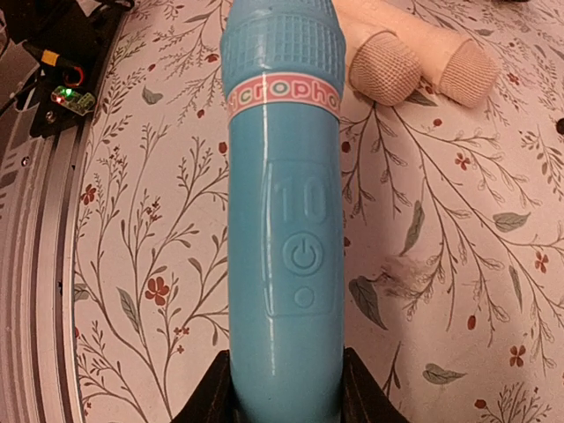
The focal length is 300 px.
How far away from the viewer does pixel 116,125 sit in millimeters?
roughly 206 millimeters
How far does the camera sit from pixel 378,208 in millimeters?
roughly 166 millimeters
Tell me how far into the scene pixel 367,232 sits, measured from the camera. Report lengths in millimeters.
roughly 161 millimeters
